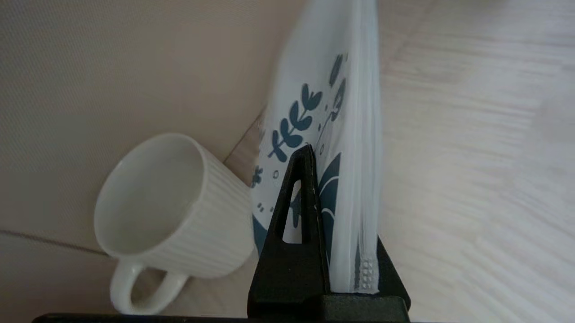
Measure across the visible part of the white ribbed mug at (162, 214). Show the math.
Actual size ~ 10.7 cm
Edge pixels: (129, 153), (197, 277)
Size in pixels = sqrt((197 - 129)**2 + (277 - 153)**2) = 141 px
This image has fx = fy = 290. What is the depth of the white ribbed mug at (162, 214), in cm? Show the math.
Distance = focal length * actual size / size in pixels = 290 * 10.7 / 141 = 22.0 cm
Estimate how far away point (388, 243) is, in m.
0.226
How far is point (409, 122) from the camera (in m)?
0.268
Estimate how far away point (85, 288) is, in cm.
24.3
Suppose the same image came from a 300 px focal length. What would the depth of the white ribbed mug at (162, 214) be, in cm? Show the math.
Distance = focal length * actual size / size in pixels = 300 * 10.7 / 141 = 22.8 cm
